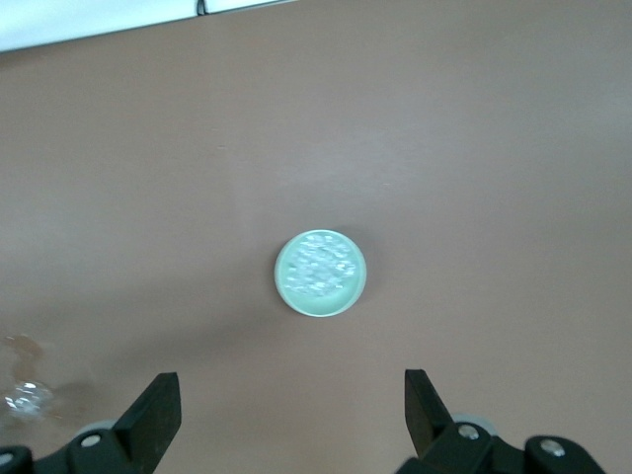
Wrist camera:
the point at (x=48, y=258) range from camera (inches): 24.0
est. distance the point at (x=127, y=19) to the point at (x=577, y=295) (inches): 34.1
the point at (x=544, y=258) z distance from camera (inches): 25.6
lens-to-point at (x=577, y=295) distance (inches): 25.9
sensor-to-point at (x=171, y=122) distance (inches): 23.8
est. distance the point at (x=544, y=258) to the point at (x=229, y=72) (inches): 23.9
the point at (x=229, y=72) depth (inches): 23.7
